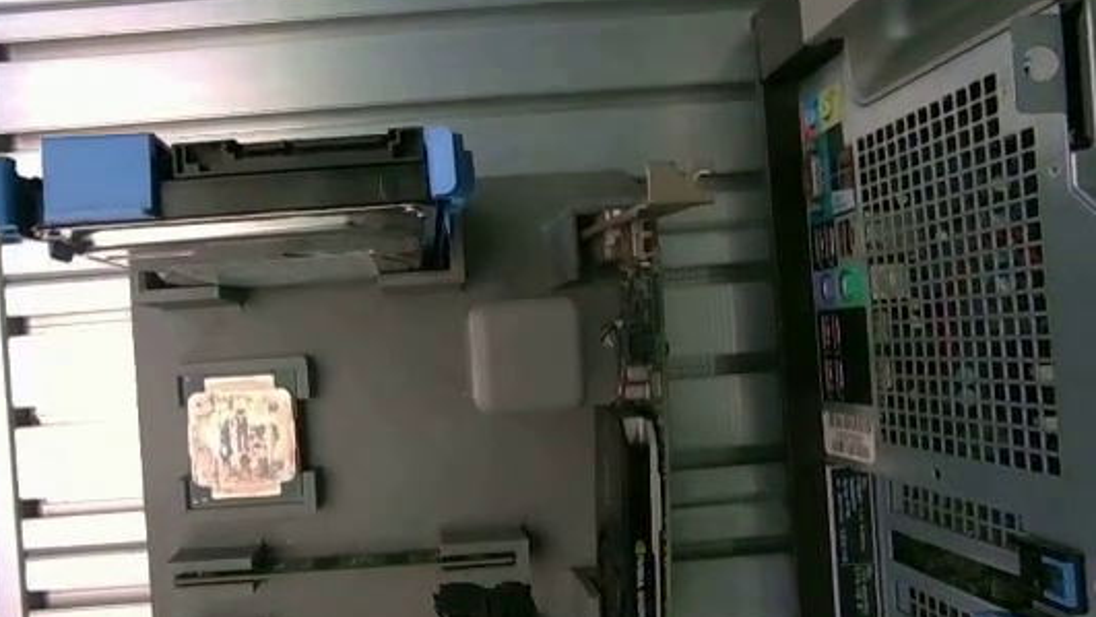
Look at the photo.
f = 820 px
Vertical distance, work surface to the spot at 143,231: 15.1 cm
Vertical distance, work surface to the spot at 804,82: 2.5 cm
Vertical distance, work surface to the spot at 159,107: 0.0 cm
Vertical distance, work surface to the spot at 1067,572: 14.6 cm
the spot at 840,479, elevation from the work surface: 1.8 cm
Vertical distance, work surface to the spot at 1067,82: 15.4 cm
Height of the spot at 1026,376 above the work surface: 13.2 cm
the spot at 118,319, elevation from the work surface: 0.0 cm
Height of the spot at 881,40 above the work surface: 7.3 cm
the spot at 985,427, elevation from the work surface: 11.3 cm
